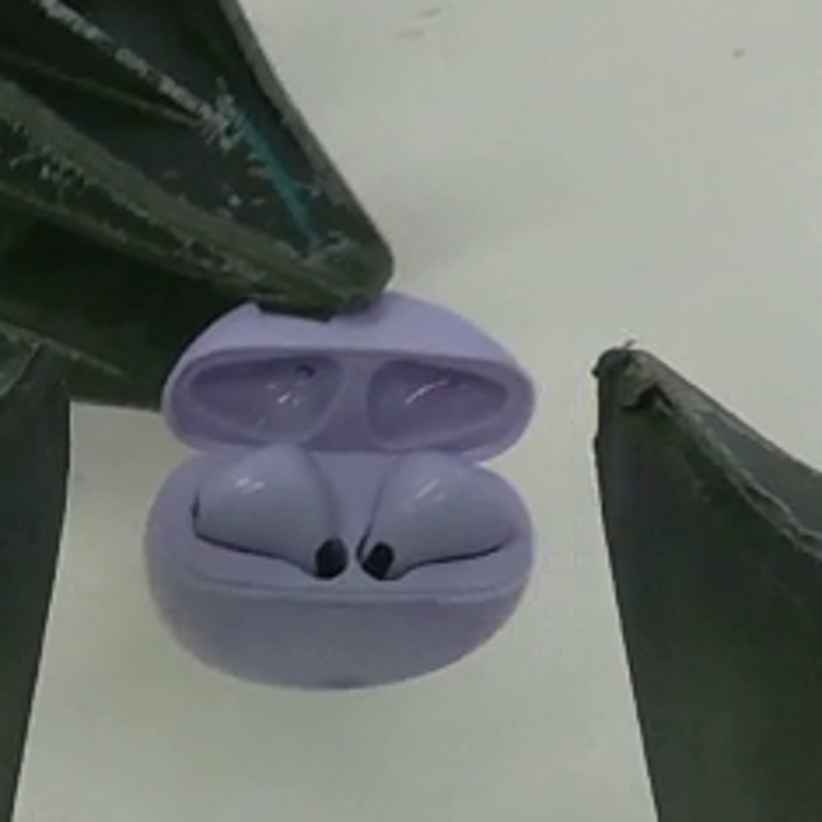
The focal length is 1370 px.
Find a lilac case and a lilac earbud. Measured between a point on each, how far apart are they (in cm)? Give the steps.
Lilac case: pixel (400, 393), depth ≈ 16.9 cm
Lilac earbud: pixel (438, 512), depth ≈ 16.4 cm
Gap in the image plane ≈ 1.4 cm
Depth gap = 16.9 - 16.4 = 0.5 cm
Straight-line distance = √(gap in the image plane² + depth gap²) = √(1.4² + 0.5²) = 1.5 cm
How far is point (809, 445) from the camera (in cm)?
38.3
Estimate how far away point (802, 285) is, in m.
0.42
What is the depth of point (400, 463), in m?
0.17
